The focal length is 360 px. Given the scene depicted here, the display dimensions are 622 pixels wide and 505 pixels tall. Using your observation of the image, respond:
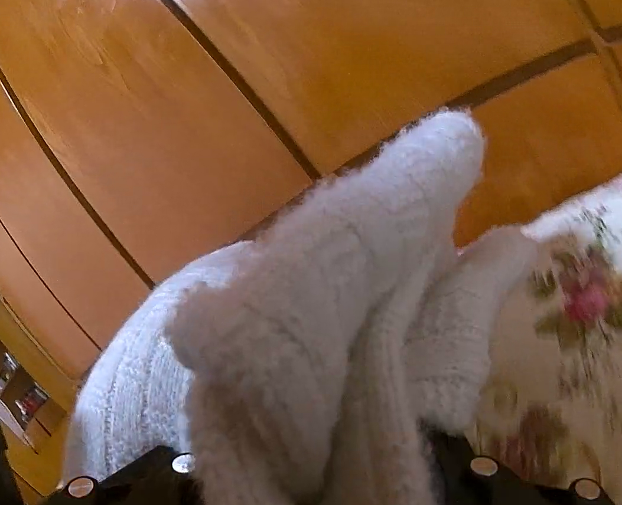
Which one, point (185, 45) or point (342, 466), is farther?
point (185, 45)

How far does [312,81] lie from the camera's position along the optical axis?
38.5cm

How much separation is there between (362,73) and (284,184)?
172 mm

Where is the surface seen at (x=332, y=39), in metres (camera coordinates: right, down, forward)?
(0.020, -0.239, 0.354)

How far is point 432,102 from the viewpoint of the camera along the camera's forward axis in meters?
0.36

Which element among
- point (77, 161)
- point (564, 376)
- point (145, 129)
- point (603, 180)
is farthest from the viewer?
point (77, 161)

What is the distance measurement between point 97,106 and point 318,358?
1.924 ft

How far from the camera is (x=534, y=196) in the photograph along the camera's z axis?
36.2 centimetres

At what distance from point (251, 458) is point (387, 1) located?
41.2 cm

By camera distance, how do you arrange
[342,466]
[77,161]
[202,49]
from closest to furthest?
[342,466], [202,49], [77,161]

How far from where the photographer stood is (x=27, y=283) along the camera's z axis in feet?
2.51

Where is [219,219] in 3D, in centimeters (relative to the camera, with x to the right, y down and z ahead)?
(-13.3, -5.0, 51.6)

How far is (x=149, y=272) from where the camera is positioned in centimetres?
61.2

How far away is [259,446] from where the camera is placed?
0.252ft

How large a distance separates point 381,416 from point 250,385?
34mm

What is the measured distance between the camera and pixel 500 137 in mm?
348

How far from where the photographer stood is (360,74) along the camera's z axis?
0.37 m

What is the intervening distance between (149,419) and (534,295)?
0.840ft

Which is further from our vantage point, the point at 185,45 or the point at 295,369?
the point at 185,45

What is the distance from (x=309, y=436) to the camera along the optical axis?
0.264 feet

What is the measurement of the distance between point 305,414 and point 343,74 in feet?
1.24

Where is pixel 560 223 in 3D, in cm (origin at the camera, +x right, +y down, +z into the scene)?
(22.5, -3.5, 27.4)

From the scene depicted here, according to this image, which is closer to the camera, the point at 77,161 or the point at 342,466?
the point at 342,466
